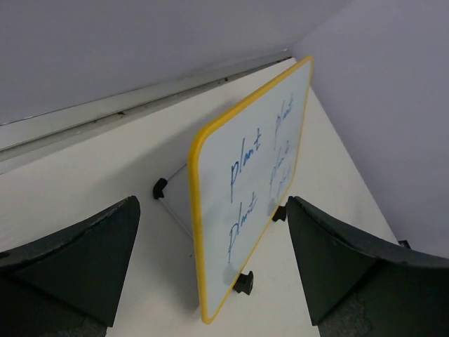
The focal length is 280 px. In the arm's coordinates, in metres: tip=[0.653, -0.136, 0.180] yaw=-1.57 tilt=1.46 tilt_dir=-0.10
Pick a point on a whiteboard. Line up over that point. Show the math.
Whiteboard: pixel (243, 154)
Where the gripper would land: (100, 254)
Error right in the image ~ 0.056 m
Error up in the image ~ 0.072 m
Image right, in the arm's axes = (cos(yaw), sin(yaw)) = (cos(-1.57), sin(-1.57)) = (0.001, -1.000)
Image up, in the arm's axes = (-sin(yaw), cos(yaw)) = (1.000, 0.001)
Move = error right * image right + error up * image up = 0.056 * (0.001, -1.000) + 0.072 * (1.000, 0.001) = (0.072, -0.056) m
Target = tip + move = (0.653, -0.136) + (0.072, -0.056) = (0.725, -0.192) m
Length of the move = sqrt(0.072**2 + (-0.056)**2) = 0.091 m
Lined up to begin with (within 0.02 m)? 0.091 >= 0.02, so no
